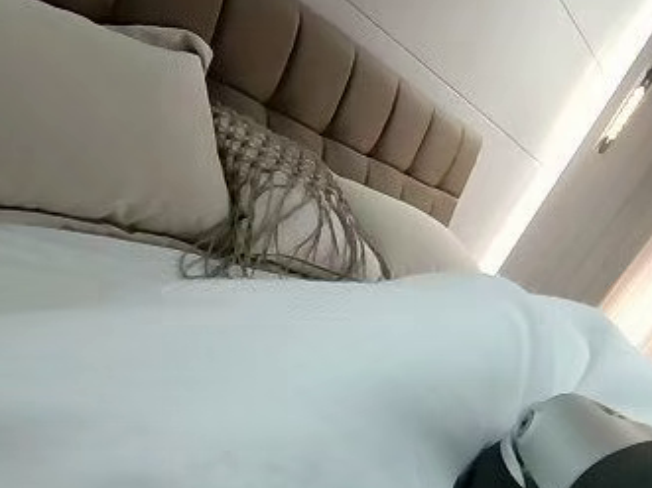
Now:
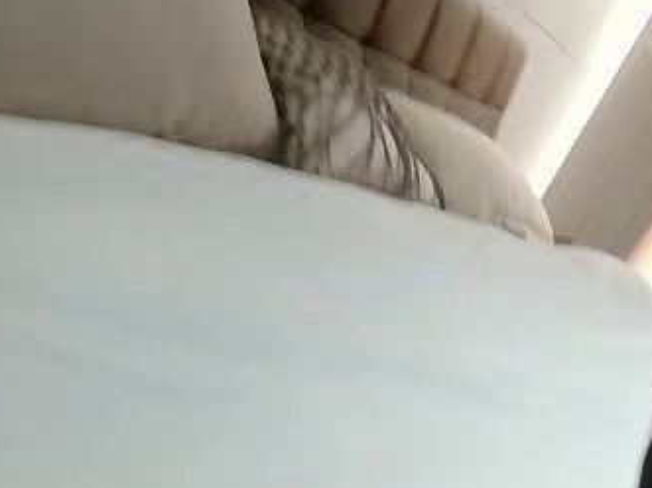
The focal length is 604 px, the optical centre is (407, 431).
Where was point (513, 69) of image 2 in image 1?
[467, 160]
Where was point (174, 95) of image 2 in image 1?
[127, 185]
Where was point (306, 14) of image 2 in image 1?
[270, 110]
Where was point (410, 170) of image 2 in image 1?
[357, 252]
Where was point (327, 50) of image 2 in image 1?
[284, 144]
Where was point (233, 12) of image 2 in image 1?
[194, 112]
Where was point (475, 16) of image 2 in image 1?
[430, 114]
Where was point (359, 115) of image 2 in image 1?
[308, 203]
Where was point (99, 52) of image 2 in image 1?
[56, 147]
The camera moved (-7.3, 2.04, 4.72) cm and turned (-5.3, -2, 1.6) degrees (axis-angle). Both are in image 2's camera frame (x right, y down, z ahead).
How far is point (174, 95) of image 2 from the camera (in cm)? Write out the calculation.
Same point in image 1: (127, 185)
Lens distortion: small
With the camera's turn undone = (127, 185) rotated by (5.3, 2, -1.6) degrees = (133, 130)
Shift in x = 133 - 174 = -41 px
Pixels from centre = 133 - 407 = -274 px
Depth = (focal length × move right - pixels from centre × move ahead) / shift = (604 × (-7.3) - (-274) × 4.72) / (-41) = (-4409.2 - (-1293.28)) / (-41) = -3115.92 / (-41) = 76.0 cm
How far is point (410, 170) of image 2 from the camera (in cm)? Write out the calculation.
Same point in image 1: (357, 252)
Lens distortion: small
With the camera's turn undone = (357, 252) rotated by (5.3, 2, -1.6) degrees = (371, 191)
Shift in x = 371 - 410 = -39 px
Pixels from centre = 371 - 407 = -36 px
Depth = (focal length × move right - pixels from centre × move ahead) / shift = (604 × (-7.3) - (-36) × 4.72) / (-39) = (-4409.2 - (-169.92)) / (-39) = -4239.28 / (-39) = 108.7 cm
